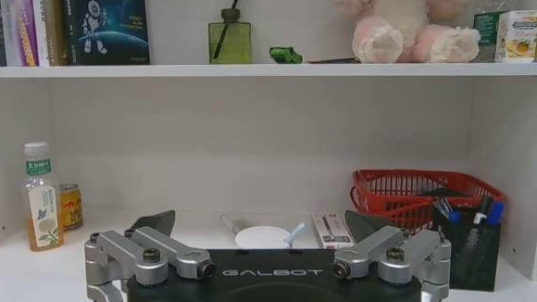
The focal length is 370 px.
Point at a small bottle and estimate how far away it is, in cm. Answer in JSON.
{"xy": [43, 226], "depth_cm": 67.8}
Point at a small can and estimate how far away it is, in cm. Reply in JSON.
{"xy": [70, 198], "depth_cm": 76.1}
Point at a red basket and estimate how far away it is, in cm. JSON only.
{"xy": [398, 205], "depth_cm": 64.6}
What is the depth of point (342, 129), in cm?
80.8
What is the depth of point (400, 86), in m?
0.780
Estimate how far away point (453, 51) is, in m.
0.573
